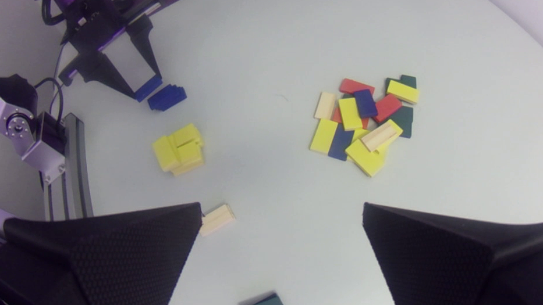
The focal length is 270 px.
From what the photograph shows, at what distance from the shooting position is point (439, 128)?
0.918 feet

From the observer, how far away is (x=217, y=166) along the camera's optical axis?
0.310 metres

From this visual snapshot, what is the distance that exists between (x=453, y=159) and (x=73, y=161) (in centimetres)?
51.5

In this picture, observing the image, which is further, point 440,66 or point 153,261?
point 440,66

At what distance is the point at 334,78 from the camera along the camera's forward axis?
13.25 inches

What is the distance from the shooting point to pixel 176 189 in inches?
12.04

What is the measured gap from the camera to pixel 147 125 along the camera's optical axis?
359mm

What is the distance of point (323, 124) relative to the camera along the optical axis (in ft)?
0.997

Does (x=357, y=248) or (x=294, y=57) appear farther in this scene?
(x=294, y=57)

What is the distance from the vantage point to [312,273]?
0.788ft

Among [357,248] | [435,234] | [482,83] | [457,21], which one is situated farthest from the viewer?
[457,21]

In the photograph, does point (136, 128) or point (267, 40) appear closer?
point (136, 128)

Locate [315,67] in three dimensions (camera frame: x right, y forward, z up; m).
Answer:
(0.060, 0.350, 0.116)

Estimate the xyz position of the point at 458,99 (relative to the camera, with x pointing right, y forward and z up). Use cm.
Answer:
(25.3, 29.0, 7.1)

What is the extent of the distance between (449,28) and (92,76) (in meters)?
0.548

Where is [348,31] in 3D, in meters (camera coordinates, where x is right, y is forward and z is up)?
(0.118, 0.373, 0.189)

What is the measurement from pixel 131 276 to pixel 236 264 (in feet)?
0.693

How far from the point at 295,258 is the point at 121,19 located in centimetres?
32.2

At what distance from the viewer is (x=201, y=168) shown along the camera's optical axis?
0.312m

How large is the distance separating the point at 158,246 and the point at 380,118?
27.5cm

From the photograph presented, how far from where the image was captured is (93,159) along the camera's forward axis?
13.91 inches

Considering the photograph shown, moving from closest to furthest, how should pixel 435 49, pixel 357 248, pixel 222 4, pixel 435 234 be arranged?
pixel 435 234
pixel 357 248
pixel 435 49
pixel 222 4

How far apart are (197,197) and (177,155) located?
0.176 feet
